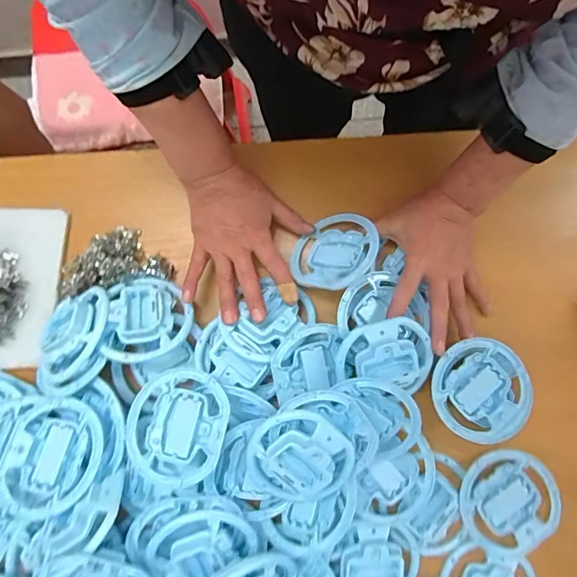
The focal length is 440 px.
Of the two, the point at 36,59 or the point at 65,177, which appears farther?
the point at 36,59

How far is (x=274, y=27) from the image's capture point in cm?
40.7

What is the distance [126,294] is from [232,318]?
0.408ft

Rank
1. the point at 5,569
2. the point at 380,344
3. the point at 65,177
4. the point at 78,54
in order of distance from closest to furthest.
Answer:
the point at 380,344 < the point at 5,569 < the point at 65,177 < the point at 78,54

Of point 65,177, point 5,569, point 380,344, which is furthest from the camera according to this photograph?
point 65,177

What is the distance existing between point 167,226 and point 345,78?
0.276 m

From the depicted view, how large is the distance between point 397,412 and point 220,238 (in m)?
0.266

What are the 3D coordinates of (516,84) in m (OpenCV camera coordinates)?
(0.211, -0.189, 0.375)

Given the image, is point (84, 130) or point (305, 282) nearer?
point (305, 282)

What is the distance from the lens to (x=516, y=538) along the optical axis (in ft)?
1.566

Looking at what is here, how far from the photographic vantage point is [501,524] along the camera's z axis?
0.480 metres

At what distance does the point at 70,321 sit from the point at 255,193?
9.27 inches

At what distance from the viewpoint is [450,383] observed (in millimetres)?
474

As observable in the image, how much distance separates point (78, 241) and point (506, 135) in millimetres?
498

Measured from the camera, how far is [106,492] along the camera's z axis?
1.490 feet

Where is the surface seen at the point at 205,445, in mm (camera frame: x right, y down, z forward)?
(-76, 148, 446)

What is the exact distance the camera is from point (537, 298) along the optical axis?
525 millimetres

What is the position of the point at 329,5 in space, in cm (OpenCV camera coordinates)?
(3.0, -20.3, 29.9)

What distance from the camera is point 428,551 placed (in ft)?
1.604

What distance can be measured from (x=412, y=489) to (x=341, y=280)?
0.766ft

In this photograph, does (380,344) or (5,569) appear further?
(5,569)

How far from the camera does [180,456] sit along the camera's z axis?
0.449 metres

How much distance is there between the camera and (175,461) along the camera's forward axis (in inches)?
17.68
